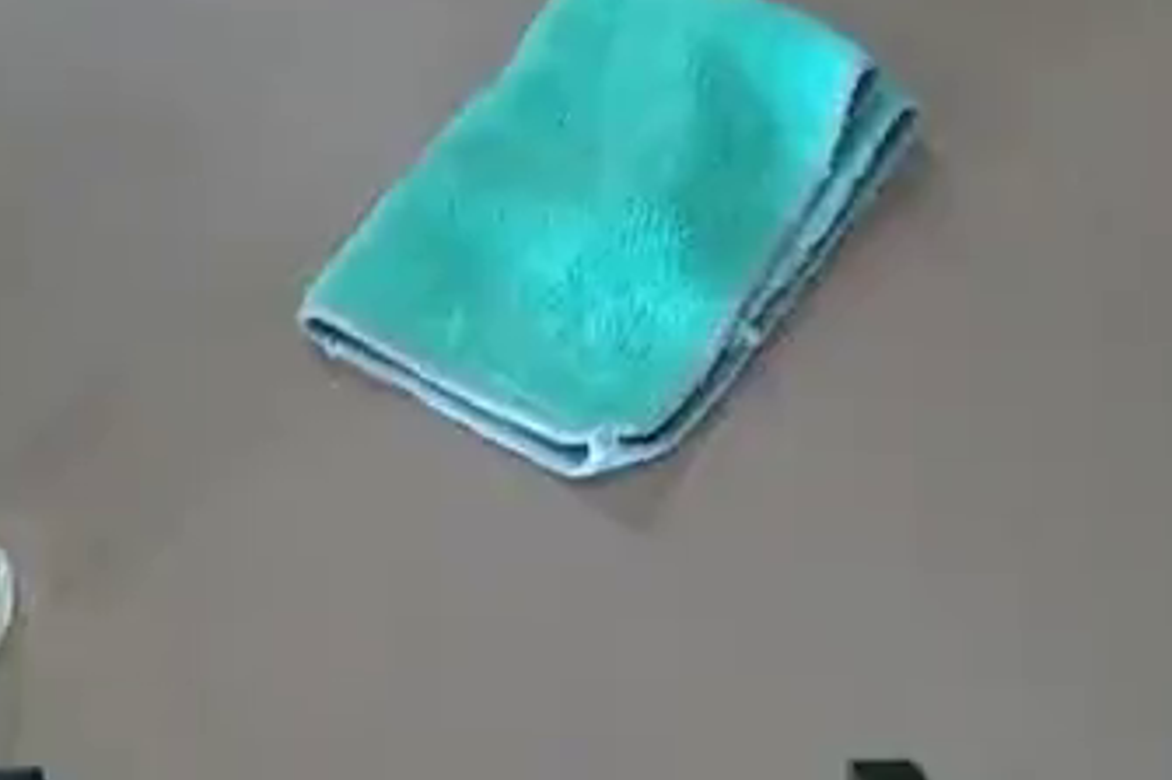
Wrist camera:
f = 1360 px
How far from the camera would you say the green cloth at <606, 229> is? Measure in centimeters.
36.1 centimeters
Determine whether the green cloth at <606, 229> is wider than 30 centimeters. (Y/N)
N
